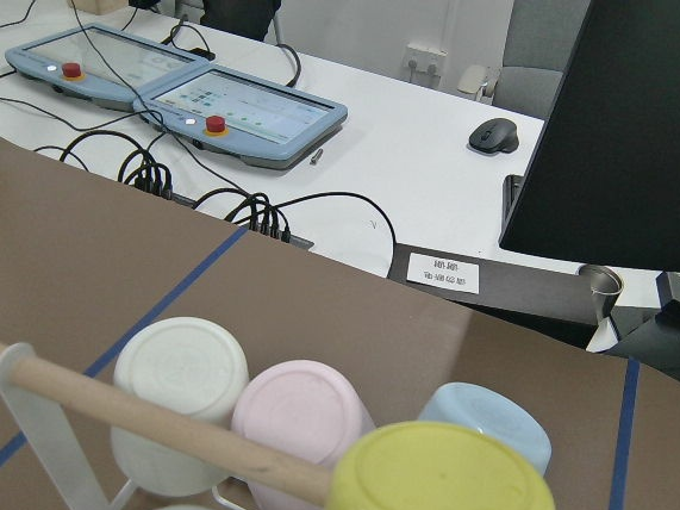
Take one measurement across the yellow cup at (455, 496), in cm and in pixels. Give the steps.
Actual size ~ 4.7 cm
Edges: (329, 496), (550, 496)
Size in pixels = 550 - 329 = 221 px
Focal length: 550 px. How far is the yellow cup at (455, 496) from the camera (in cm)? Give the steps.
Distance = focal length * actual size / size in pixels = 550 * 4.7 / 221 = 11.7 cm
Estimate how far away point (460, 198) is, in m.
0.852
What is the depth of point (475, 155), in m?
0.954
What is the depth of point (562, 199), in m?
0.499
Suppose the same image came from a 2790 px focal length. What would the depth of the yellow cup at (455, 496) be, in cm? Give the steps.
Distance = focal length * actual size / size in pixels = 2790 * 4.7 / 221 = 59.3 cm
